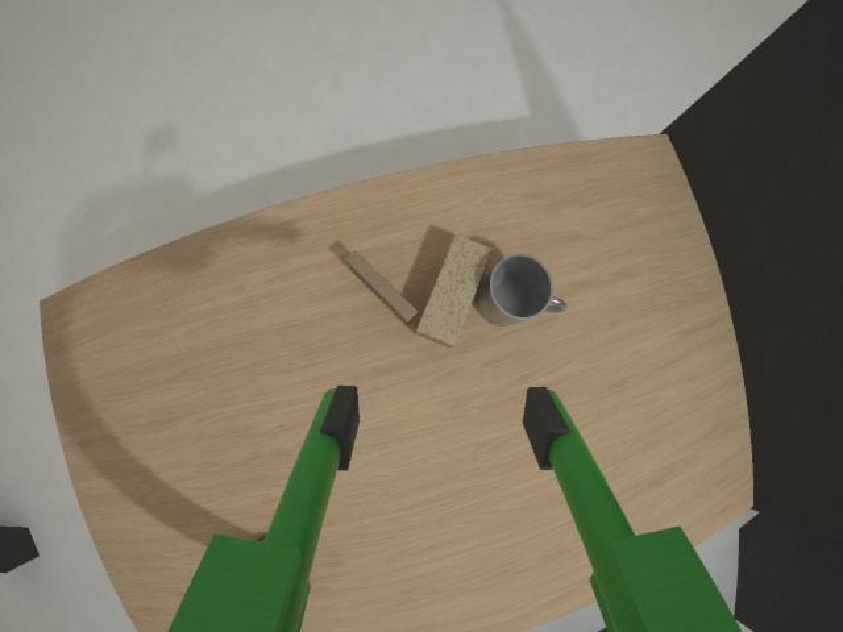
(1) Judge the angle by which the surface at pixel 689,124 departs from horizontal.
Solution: 90°
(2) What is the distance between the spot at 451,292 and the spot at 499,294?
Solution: 3.9 inches
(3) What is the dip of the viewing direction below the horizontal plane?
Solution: 83°
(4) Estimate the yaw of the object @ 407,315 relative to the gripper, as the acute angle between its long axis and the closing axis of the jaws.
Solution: 44°
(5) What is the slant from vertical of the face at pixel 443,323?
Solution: 90°
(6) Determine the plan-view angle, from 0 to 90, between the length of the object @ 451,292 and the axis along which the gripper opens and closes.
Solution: 69°
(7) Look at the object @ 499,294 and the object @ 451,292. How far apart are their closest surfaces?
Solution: 0.2 inches
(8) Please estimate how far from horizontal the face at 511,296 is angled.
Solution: 0°
